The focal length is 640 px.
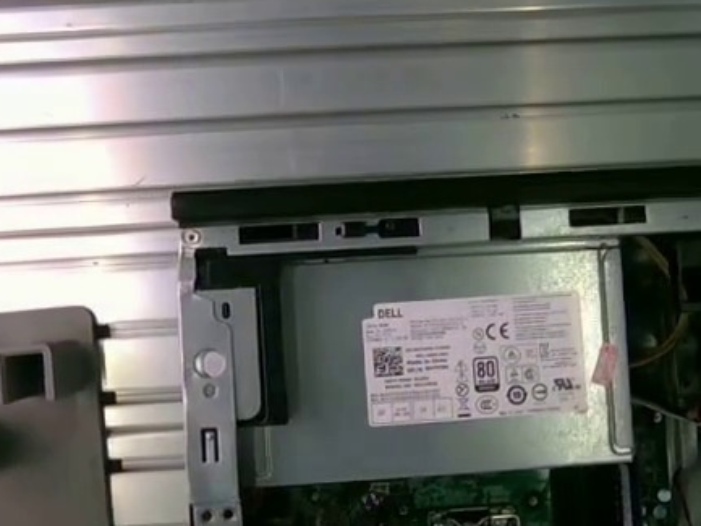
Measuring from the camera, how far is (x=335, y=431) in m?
0.22

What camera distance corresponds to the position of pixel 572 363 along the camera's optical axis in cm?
22.9

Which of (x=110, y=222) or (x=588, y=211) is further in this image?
(x=110, y=222)

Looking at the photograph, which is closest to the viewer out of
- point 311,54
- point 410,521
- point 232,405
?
point 232,405

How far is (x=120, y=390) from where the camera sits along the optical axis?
36.7 centimetres

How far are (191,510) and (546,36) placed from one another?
1.120 feet

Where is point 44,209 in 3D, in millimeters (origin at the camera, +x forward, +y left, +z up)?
(370, 182, 32)

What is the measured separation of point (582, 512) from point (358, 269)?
0.24m

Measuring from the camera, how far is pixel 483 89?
0.40 meters

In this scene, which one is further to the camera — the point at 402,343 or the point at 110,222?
the point at 110,222

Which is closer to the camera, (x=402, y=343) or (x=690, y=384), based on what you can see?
(x=402, y=343)

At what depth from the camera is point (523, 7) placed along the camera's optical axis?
40.2 cm

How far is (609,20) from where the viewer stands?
40.5 centimetres

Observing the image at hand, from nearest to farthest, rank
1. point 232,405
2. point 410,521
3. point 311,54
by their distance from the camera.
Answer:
1. point 232,405
2. point 410,521
3. point 311,54

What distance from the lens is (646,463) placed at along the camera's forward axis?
0.37 meters

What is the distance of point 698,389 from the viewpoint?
36.4 cm

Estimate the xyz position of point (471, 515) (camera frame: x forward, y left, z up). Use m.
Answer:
(0.361, -0.068, -0.143)

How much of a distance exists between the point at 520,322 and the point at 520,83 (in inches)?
8.62

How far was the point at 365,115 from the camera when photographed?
1.279 ft

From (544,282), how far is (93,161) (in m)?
0.27

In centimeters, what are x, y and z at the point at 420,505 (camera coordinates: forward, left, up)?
(36.1, -3.9, -13.7)

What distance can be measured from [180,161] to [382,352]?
21.2 cm

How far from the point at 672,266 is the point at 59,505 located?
1.105 ft
